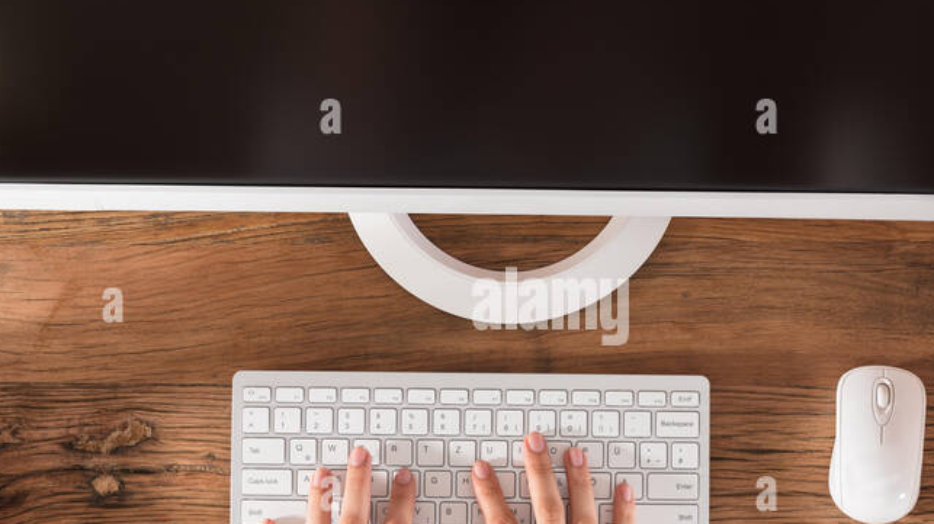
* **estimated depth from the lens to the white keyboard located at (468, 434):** 84.0cm
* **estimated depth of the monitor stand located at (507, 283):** 85.4cm
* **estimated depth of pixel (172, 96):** 75.5cm
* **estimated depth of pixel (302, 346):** 86.4cm
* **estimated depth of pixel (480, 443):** 83.9cm
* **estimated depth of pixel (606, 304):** 86.8cm
